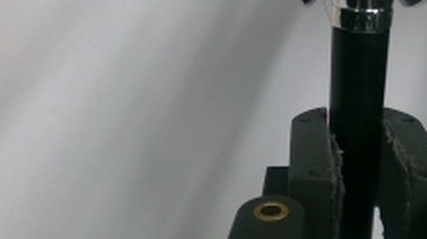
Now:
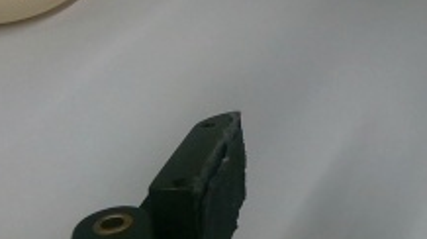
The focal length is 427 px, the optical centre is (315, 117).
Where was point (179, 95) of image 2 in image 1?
[60, 225]
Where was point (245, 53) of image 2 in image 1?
[127, 153]
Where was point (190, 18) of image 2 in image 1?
[56, 123]
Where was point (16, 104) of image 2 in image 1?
out of view
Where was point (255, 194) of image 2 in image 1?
out of view
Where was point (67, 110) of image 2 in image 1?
out of view
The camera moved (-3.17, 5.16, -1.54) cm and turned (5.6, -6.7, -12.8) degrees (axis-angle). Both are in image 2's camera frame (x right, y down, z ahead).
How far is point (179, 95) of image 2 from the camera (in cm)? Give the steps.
Same point in image 1: (60, 225)
Lens distortion: small
With the camera's turn undone = (60, 225) rotated by (-5.6, 6.7, 12.8) degrees = (98, 210)
Parallax in y = 210 - 95 = 115 px
Pixels from centre = 210 - 117 = 93 px
Depth = (focal length · move down - pixels from centre · move ahead) / parallax = (427 · 5.16 - 93 · (-1.54)) / 115 = (2203.32 - (-143.22)) / 115 = 2346.54 / 115 = 20.4 cm
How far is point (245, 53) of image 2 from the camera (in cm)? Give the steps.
Same point in image 1: (127, 153)
Lens distortion: small
With the camera's turn undone = (127, 153) rotated by (-5.6, 6.7, 12.8) degrees = (175, 157)
Parallax in y = 157 - 53 = 104 px
Pixels from centre = 157 - 117 = 40 px
Depth = (focal length · move down - pixels from centre · move ahead) / parallax = (427 · 5.16 - 40 · (-1.54)) / 104 = (2203.32 - (-61.6)) / 104 = 2264.92 / 104 = 21.8 cm
